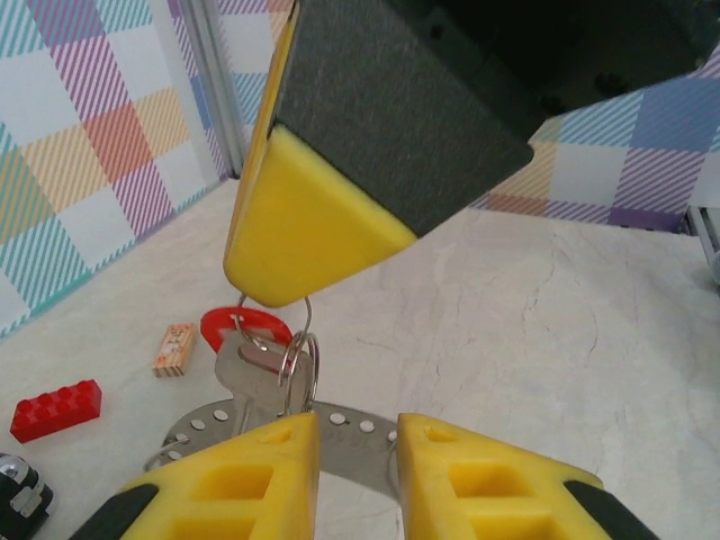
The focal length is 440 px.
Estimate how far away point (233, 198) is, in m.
0.729
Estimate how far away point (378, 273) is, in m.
0.532
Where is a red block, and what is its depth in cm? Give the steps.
Pixel: (56, 407)
Edge pixels: (49, 392), (62, 430)
Span in the image = √((62 - 49)² + (430 - 392)²) = 40 px
Actual span ≈ 3.7 cm
Distance = focal length × actual span / span in the image = 440 × 3.7 / 40 = 40.7 cm
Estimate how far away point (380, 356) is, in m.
0.425
